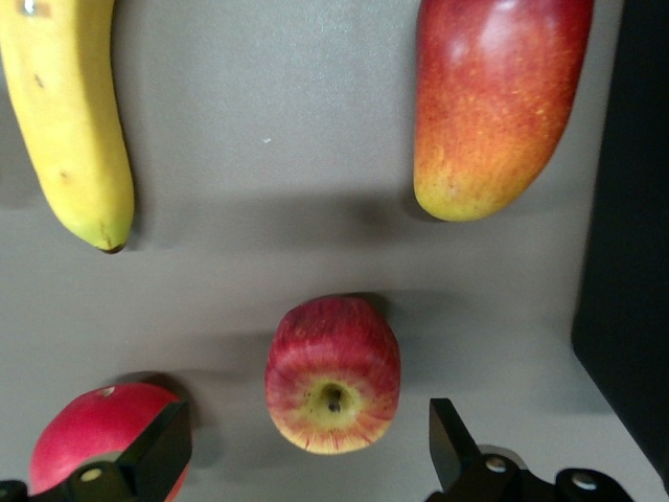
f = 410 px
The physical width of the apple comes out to 6.1 centimetres.
